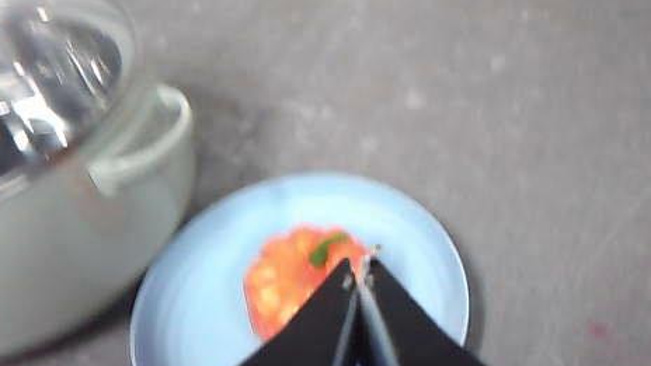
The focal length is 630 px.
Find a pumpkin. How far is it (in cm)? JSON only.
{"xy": [284, 281], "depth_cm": 34.7}
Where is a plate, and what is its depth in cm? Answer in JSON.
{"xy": [194, 321], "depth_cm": 39.4}
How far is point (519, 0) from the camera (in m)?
0.62
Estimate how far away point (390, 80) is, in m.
0.55
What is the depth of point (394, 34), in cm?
60.3
